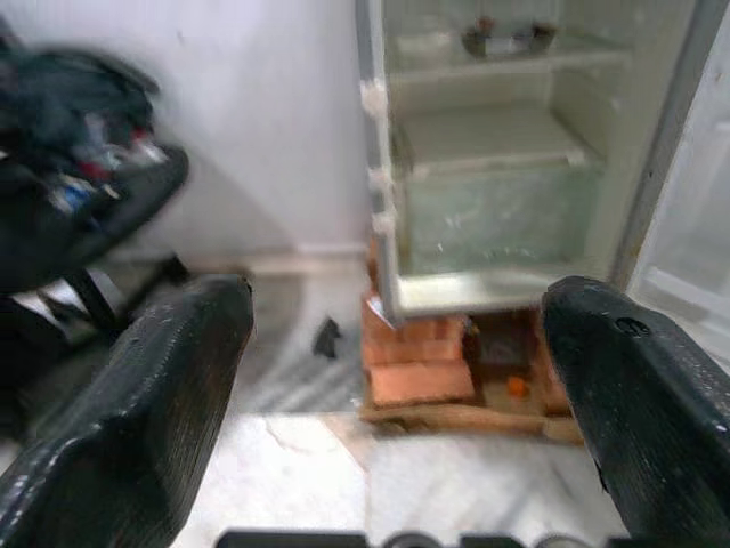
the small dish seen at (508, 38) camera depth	68.6 centimetres
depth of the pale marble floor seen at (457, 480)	84.7 centimetres
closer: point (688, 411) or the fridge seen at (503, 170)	point (688, 411)
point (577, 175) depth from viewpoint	80.8 centimetres
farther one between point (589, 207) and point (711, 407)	point (589, 207)
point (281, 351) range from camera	112.9 centimetres
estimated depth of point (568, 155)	79.3 centimetres
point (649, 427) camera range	6.6 centimetres
